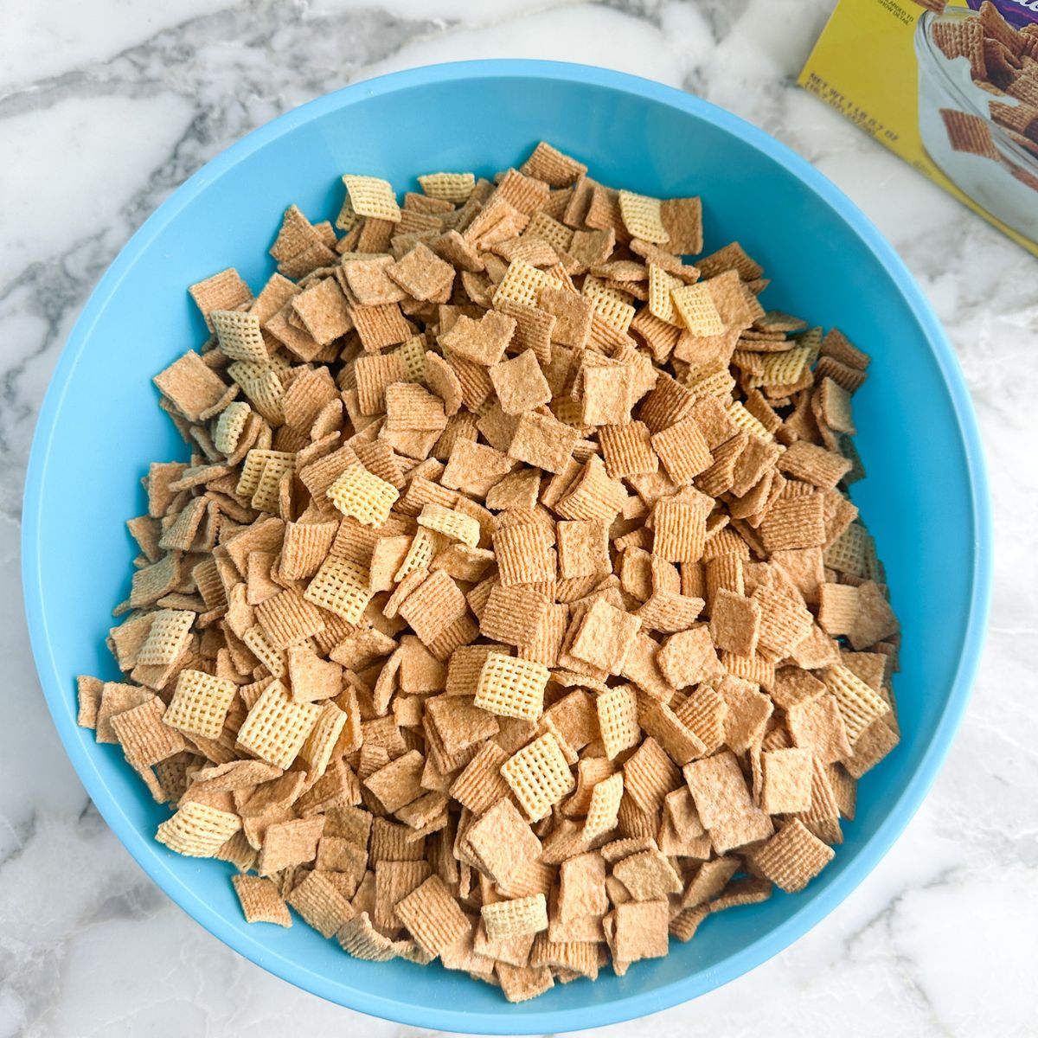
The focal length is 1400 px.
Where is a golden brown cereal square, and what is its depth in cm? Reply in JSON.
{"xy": [539, 775], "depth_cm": 42.6}
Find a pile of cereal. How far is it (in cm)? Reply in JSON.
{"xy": [502, 579], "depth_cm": 42.9}
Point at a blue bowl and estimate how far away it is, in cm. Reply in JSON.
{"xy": [488, 141], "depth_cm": 49.1}
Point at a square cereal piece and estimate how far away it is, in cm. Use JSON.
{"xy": [277, 726], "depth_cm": 42.9}
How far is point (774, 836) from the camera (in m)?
0.441
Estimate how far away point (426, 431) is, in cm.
44.8
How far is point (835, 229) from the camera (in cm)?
46.8
